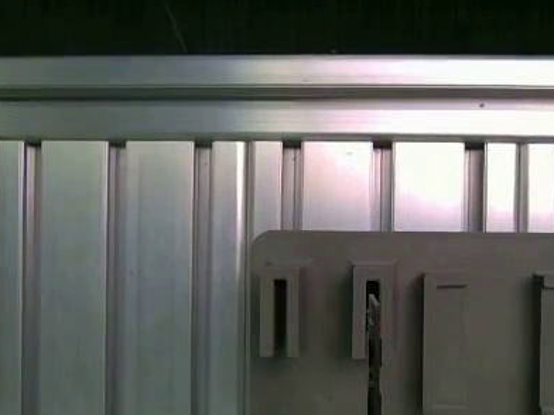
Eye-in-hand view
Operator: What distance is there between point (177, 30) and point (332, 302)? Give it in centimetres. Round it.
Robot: ~97 centimetres
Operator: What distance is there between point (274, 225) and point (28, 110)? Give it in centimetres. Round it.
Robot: ~12 centimetres
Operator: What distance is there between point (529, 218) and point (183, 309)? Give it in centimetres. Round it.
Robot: ~16 centimetres
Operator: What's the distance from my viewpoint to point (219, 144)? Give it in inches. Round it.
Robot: ~10 inches
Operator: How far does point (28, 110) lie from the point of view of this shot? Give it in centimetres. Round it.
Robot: ~27 centimetres
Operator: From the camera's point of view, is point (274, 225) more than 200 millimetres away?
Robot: yes
